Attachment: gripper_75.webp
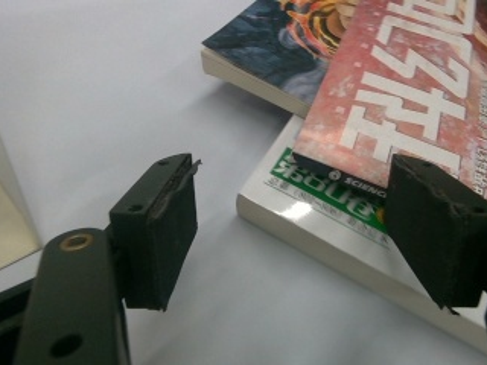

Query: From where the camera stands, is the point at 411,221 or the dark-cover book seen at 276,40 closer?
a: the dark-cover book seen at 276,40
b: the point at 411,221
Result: b
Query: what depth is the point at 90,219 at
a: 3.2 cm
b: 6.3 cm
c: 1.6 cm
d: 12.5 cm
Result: d
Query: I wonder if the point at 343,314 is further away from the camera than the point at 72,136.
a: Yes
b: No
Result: b
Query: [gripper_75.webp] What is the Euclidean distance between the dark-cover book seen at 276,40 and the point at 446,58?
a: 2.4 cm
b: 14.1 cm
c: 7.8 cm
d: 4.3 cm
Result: c
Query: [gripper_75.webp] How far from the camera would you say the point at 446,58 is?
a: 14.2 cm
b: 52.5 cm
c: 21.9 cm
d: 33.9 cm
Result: a
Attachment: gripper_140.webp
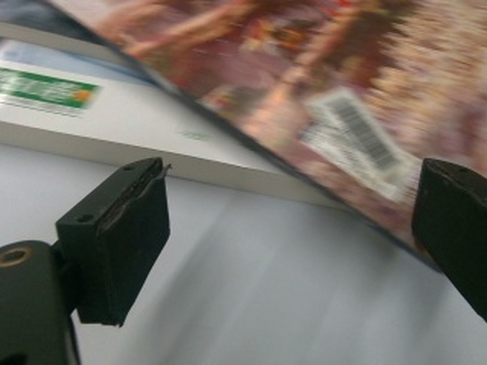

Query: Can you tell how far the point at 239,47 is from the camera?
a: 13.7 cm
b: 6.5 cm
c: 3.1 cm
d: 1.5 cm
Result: a
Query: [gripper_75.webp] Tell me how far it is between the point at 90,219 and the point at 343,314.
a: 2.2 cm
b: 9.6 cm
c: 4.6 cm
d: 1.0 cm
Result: b
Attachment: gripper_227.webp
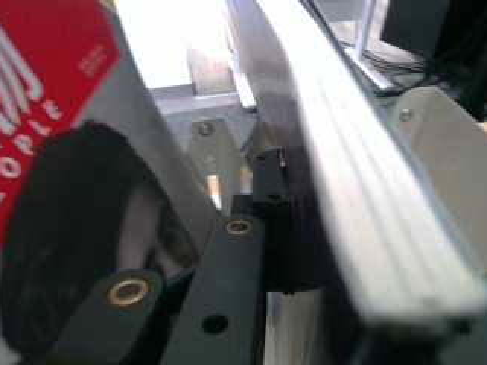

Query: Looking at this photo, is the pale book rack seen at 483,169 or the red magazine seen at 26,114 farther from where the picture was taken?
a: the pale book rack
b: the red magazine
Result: a
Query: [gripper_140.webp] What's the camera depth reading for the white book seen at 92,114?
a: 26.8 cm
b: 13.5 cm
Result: b
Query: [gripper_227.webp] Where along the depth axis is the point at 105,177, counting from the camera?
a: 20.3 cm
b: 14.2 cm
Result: b
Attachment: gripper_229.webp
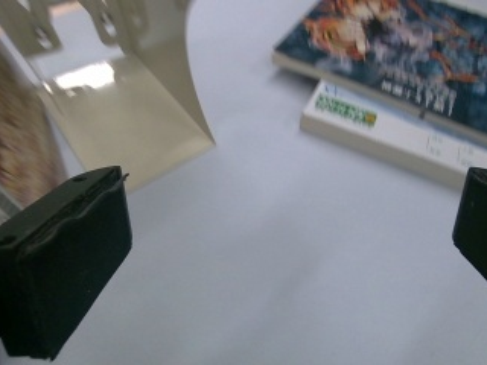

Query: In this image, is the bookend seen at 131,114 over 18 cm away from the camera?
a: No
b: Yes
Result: b
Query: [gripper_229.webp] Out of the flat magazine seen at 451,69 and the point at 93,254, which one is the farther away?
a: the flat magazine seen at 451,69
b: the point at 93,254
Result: a
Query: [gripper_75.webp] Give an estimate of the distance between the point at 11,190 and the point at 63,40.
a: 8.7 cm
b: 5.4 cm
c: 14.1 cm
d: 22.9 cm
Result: a
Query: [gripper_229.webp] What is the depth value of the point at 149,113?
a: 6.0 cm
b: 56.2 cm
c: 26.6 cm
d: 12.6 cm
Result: c
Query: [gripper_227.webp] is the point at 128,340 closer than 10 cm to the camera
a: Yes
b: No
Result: a
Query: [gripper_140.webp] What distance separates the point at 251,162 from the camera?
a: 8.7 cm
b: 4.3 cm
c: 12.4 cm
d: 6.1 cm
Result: c
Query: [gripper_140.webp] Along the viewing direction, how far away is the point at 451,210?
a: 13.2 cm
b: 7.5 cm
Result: b
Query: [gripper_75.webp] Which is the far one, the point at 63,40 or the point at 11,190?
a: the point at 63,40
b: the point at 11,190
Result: a
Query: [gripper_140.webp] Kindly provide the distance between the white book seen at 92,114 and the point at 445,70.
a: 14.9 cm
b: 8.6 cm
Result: a
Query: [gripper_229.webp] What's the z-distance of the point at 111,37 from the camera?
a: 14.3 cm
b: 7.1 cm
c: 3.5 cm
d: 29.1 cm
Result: d
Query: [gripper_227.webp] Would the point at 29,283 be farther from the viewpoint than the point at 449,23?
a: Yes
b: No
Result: b
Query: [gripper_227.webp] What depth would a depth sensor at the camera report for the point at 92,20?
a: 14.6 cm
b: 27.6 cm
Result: a
